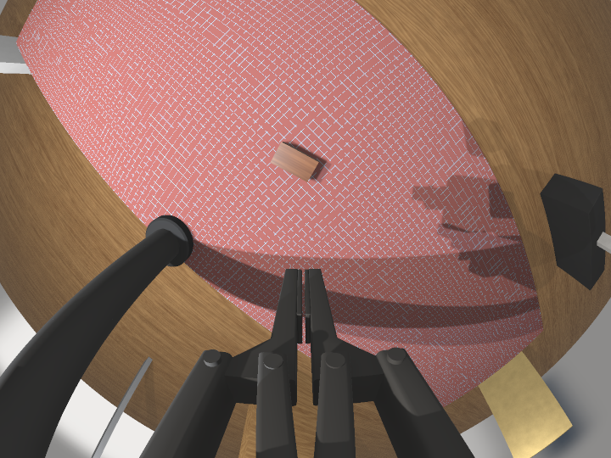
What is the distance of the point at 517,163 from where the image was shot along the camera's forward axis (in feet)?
3.41

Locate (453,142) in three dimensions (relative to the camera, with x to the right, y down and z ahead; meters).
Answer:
(0.230, -0.135, 0.318)

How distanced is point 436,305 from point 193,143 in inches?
20.57

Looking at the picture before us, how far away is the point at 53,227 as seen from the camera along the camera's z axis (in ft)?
4.06

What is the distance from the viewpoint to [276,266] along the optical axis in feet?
1.30

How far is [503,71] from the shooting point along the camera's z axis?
2.807 feet

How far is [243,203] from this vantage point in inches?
14.17

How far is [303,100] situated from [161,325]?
180.5 centimetres

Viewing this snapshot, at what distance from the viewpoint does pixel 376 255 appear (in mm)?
387

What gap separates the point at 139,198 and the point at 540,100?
6.507ft

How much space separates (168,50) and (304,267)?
42.3cm

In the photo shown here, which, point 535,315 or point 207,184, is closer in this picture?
point 207,184

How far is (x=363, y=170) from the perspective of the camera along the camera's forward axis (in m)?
0.34

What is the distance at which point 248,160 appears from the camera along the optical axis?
13.29 inches

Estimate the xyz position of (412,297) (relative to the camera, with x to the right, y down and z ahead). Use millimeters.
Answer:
(198, 127, 417)

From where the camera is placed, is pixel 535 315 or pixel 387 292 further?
pixel 535 315
